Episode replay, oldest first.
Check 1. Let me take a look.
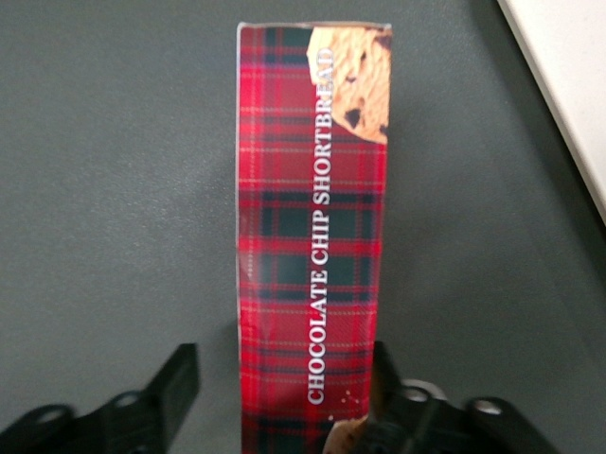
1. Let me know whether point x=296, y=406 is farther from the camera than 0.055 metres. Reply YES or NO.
YES.
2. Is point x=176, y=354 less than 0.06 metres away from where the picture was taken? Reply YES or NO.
NO.
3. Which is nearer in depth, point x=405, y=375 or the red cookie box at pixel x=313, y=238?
red cookie box at pixel x=313, y=238
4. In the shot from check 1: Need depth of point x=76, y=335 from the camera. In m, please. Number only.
0.186
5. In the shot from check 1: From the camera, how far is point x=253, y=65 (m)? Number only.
0.105
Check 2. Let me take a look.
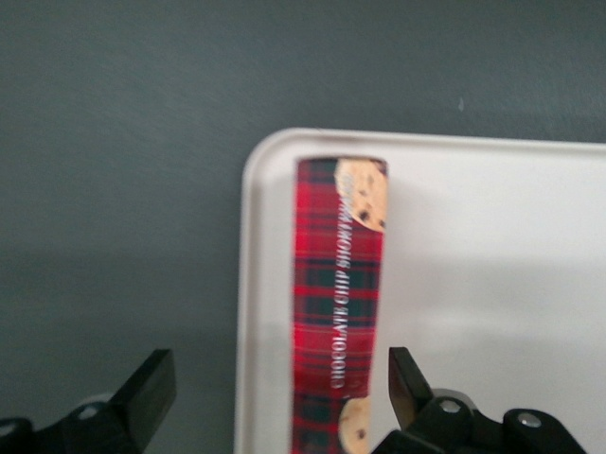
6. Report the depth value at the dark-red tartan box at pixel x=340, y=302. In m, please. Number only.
0.141
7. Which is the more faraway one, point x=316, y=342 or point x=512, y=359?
point x=512, y=359
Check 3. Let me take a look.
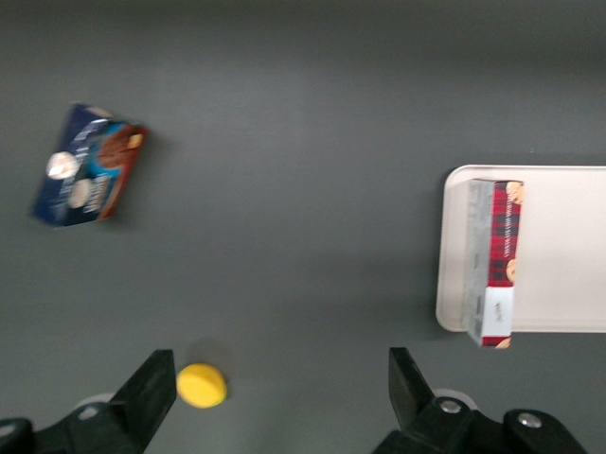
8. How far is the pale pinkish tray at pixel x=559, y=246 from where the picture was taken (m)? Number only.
0.570
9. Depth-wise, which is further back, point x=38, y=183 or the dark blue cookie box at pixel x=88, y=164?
point x=38, y=183
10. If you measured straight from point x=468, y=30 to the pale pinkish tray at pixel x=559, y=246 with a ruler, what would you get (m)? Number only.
0.354
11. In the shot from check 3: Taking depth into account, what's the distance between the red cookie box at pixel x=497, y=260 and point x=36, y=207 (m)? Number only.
0.612
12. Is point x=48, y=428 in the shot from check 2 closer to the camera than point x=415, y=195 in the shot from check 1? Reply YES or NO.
YES.
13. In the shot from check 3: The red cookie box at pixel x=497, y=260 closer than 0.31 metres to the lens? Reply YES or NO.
NO.
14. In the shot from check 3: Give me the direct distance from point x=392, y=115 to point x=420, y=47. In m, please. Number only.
0.101
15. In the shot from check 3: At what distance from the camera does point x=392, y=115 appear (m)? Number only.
0.539
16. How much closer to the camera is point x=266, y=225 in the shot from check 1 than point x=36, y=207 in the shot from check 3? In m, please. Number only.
0.375
